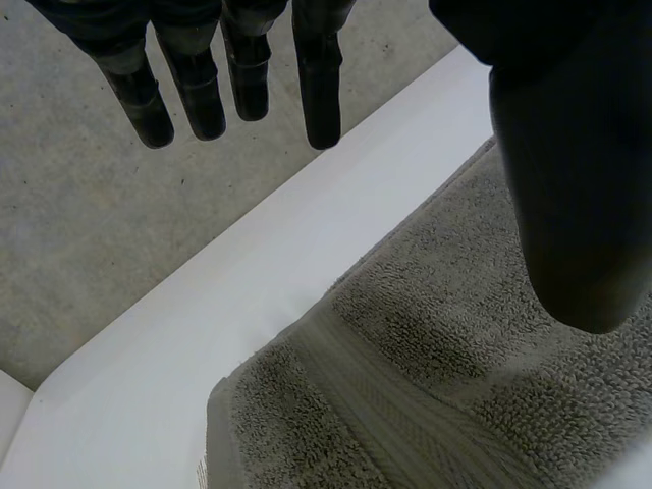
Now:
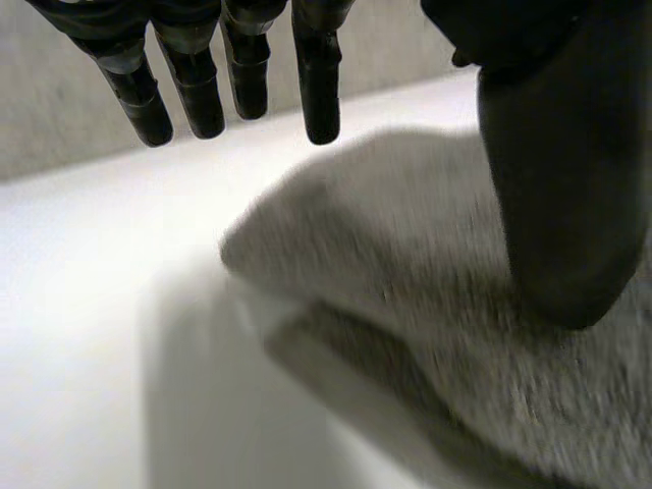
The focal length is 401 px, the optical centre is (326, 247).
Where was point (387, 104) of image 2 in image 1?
[458, 66]
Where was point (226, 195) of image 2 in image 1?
[386, 198]
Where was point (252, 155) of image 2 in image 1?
[373, 160]
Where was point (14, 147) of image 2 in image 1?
[164, 242]
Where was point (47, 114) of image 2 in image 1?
[179, 204]
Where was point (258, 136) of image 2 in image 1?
[360, 144]
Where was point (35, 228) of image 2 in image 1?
[233, 296]
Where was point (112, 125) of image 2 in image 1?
[230, 191]
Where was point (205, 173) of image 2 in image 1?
[344, 192]
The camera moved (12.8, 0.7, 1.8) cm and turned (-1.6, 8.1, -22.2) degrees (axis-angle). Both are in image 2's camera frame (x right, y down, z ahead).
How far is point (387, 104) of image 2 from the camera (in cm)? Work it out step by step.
In image 1: (458, 66)
Lens distortion: small
With the camera's turn undone = (458, 66) rotated by (1.6, -8.1, 22.2) degrees = (458, 112)
Shift in x = 458 - 387 = 71 px
Pixels from centre = 458 - 326 = 132 px
Depth = (focal length * move right - pixels from centre * move ahead) / shift = (401 * 12.8 - 132 * 1.8) / 71 = (5132.8 - 237.6) / 71 = 4895.2 / 71 = 68.9 cm
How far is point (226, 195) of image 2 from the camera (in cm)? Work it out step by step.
In image 1: (386, 198)
Lens distortion: small
With the camera's turn undone = (386, 198) rotated by (1.6, -8.1, 22.2) degrees = (346, 203)
Shift in x = 346 - 226 = 120 px
Pixels from centre = 346 - 326 = 20 px
Depth = (focal length * move right - pixels from centre * move ahead) / shift = (401 * 12.8 - 20 * 1.8) / 120 = (5132.8 - 36) / 120 = 5096.8 / 120 = 42.5 cm
